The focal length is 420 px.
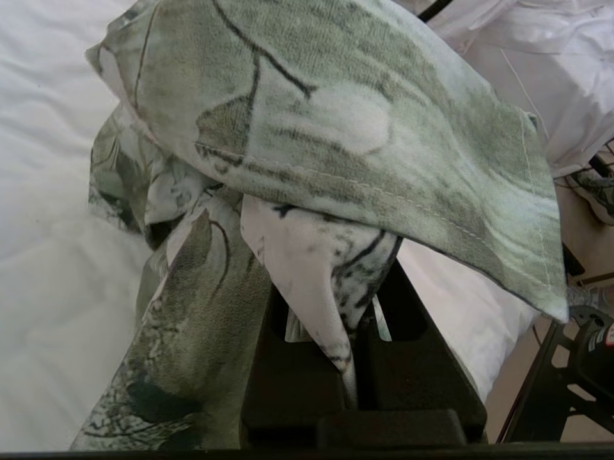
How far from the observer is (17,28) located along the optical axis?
39.0 cm

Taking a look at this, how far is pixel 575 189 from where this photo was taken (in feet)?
5.49

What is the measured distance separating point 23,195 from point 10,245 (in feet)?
0.14

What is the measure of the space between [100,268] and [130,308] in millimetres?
40

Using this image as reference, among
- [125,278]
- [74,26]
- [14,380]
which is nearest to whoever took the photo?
[14,380]

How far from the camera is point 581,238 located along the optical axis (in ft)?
5.21

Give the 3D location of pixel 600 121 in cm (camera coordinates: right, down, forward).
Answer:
(60.0, -22.4, 87.3)

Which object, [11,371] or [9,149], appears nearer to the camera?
[11,371]

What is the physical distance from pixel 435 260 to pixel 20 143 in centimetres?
42.2

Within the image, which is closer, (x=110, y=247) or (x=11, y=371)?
(x=11, y=371)

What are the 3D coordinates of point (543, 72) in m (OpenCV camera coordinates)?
(0.498, -0.334, 0.897)

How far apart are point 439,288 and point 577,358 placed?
179 millimetres

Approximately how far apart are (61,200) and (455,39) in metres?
0.85

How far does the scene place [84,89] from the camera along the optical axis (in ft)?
1.31

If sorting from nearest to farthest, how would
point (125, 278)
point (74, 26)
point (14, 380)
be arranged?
point (14, 380)
point (125, 278)
point (74, 26)

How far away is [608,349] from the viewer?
0.44 metres

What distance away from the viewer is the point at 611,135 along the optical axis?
3.033 ft

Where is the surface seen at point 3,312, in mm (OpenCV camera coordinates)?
(-221, 60, 290)

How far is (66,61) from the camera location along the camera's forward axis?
399 millimetres

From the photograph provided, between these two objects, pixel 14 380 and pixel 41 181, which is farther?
pixel 41 181

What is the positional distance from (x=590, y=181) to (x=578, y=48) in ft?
3.16

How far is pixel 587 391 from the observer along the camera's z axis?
457 millimetres

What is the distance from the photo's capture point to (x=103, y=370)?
30.2cm
